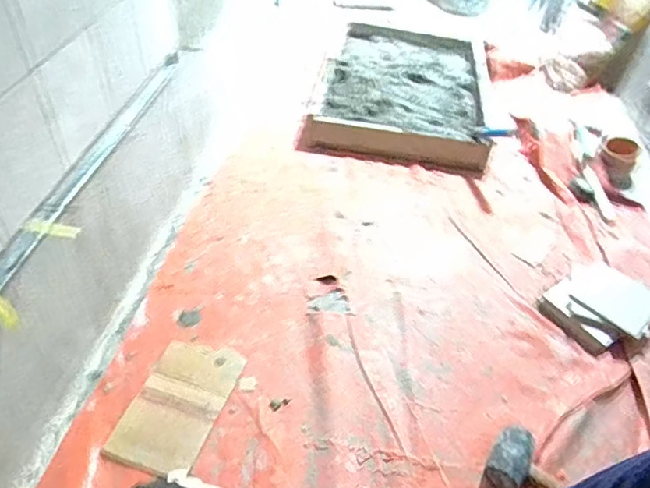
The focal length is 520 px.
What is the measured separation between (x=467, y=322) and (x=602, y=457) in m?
0.336

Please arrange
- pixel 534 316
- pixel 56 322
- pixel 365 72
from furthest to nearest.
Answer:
pixel 365 72 → pixel 534 316 → pixel 56 322

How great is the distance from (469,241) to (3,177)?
1003mm

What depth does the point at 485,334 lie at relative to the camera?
1.070 m

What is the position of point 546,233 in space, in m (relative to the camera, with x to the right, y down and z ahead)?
(0.573, -0.027, 1.335)

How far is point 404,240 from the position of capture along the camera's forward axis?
1251 millimetres

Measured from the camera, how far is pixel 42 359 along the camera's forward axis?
0.776 metres

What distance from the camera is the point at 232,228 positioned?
123.6cm

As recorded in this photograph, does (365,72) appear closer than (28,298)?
No

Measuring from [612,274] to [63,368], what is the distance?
1119mm

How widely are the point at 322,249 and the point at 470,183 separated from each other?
1.693ft

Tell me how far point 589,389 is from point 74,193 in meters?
0.975

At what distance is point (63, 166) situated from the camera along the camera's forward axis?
0.727 m

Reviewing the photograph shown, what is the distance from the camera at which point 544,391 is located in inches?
38.79

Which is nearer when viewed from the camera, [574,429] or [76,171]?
[76,171]

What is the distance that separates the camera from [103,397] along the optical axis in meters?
0.896

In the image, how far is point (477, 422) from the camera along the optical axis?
92.9 centimetres

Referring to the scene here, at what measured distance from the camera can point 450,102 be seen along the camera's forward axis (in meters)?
1.730

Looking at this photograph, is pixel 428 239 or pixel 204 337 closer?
pixel 204 337

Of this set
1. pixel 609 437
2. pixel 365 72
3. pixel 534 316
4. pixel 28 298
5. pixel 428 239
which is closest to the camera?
pixel 28 298

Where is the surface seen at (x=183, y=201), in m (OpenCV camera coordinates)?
(-0.354, -0.106, 1.293)

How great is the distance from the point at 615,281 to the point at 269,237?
0.794 meters

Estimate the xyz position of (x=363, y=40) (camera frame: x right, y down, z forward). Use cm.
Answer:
(14.7, -77.6, 197.5)
